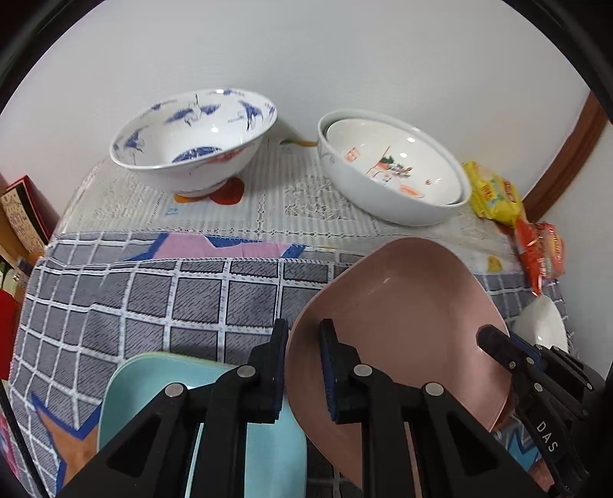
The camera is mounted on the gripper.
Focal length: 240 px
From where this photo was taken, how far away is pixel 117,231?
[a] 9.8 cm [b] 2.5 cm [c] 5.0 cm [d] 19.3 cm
d

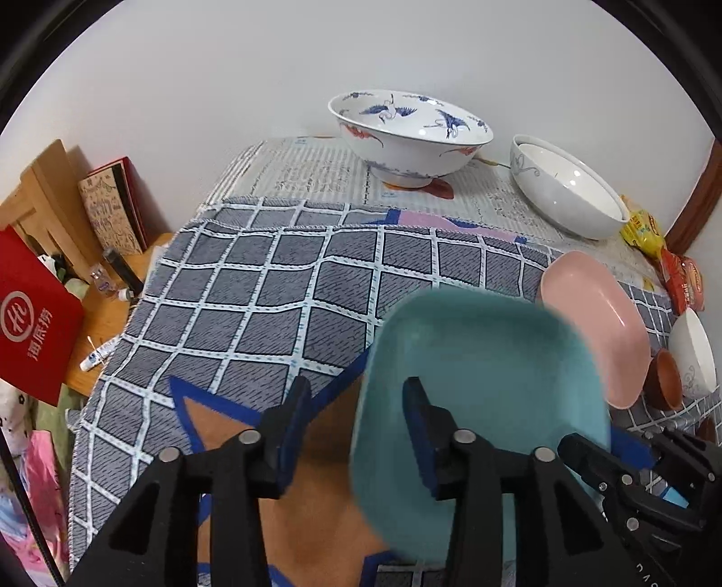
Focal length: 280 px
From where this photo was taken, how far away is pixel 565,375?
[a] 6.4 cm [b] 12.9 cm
b

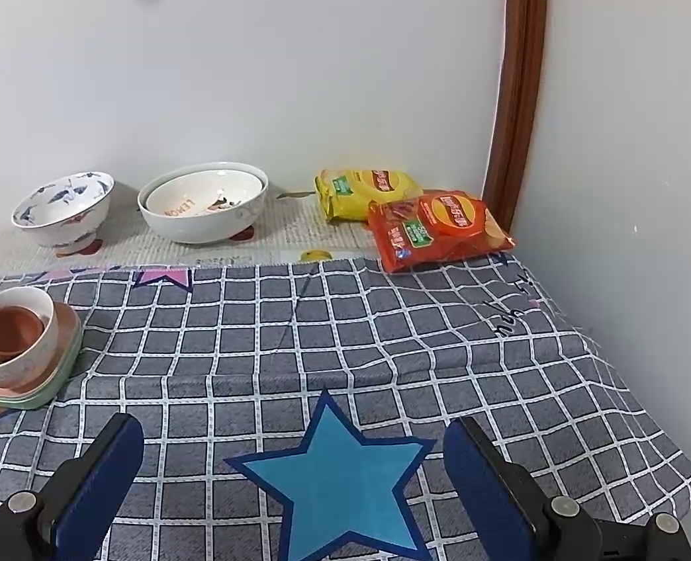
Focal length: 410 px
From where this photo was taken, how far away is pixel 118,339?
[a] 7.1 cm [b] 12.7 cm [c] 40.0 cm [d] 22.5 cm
c

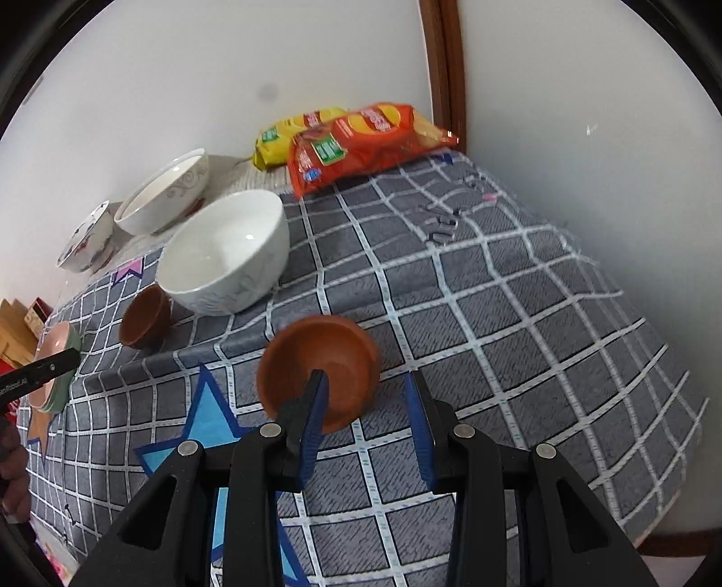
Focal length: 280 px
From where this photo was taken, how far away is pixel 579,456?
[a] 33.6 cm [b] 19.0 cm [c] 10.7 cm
c

